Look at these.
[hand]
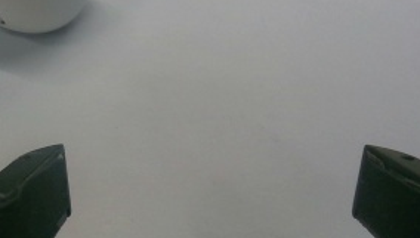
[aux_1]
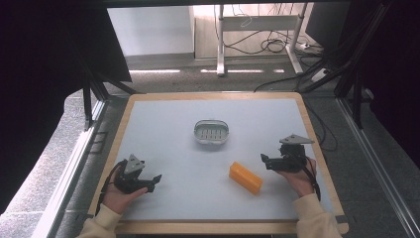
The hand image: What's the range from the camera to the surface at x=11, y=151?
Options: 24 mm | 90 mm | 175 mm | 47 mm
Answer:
175 mm
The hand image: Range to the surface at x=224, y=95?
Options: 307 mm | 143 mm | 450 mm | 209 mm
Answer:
209 mm
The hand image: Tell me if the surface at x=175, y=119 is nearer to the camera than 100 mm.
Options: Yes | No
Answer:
No
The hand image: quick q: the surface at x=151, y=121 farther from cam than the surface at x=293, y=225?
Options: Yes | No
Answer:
Yes
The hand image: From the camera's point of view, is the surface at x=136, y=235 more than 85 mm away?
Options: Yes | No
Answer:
Yes
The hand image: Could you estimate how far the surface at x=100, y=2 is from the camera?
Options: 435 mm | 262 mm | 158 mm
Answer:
262 mm
